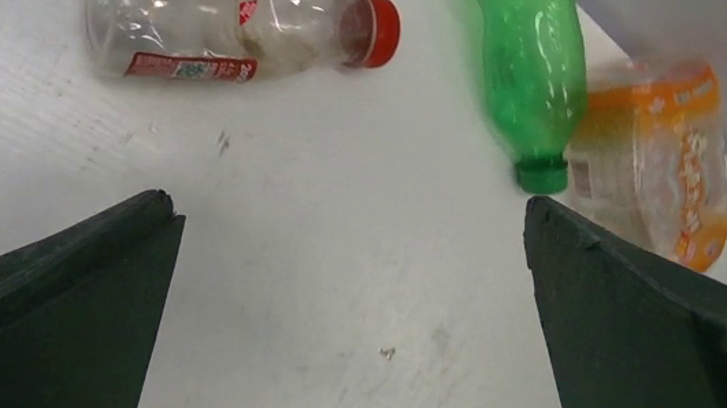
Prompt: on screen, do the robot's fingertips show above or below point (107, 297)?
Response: Above.

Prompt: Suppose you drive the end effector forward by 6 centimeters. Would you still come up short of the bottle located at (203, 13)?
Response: Yep.

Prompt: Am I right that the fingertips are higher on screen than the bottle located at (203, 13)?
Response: Nope.

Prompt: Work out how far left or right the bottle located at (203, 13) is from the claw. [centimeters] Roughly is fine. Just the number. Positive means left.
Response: 6

